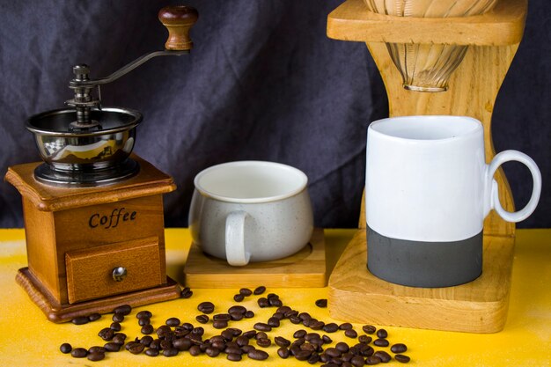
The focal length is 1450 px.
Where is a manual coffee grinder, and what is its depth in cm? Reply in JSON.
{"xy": [95, 199], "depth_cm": 97.2}
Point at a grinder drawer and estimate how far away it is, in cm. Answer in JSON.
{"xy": [113, 269], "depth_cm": 99.4}
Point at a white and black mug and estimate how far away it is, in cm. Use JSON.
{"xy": [432, 198], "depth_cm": 94.4}
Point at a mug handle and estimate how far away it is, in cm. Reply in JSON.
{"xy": [495, 191], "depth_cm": 97.5}
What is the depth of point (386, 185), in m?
0.954
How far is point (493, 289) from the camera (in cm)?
96.5
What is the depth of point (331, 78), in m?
1.155
